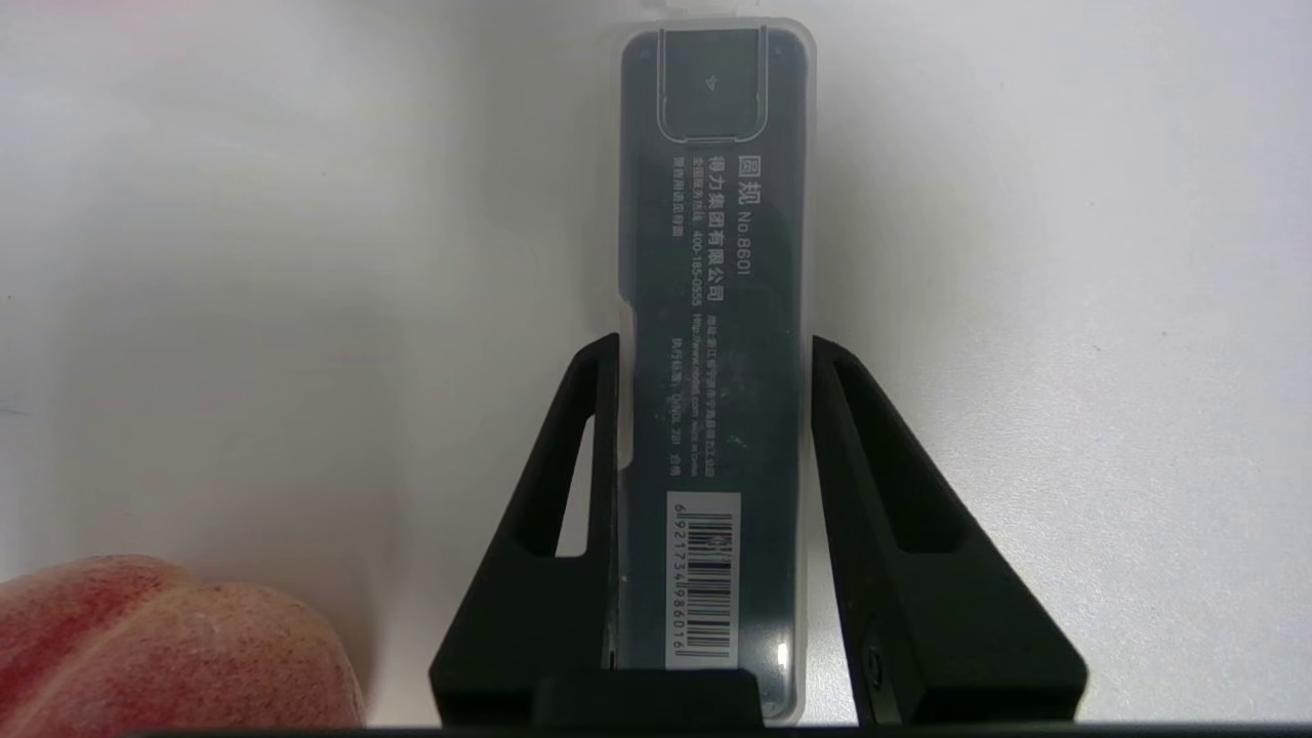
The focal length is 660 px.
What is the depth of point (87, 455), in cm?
14.5
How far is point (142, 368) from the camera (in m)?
0.143
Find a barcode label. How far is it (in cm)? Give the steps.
Location: (702, 579)
Opposite edges: (666, 579), (739, 580)
Apparent size = sqrt((739 - 666)^2 + (580 - 579)^2) = 73 px
Real size: about 1.3 cm
Distance from the camera = focal length * real size / apparent size = 660 * 1.3 / 73 = 11.8 cm
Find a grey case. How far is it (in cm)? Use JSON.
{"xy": [711, 308], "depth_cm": 12.1}
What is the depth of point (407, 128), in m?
0.138
